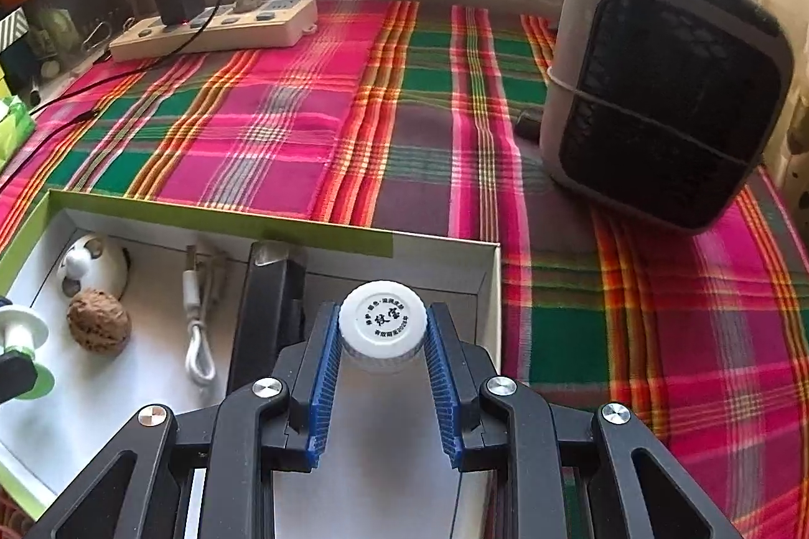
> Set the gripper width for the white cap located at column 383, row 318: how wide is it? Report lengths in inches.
1.0 in
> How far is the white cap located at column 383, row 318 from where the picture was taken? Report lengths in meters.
0.111 m
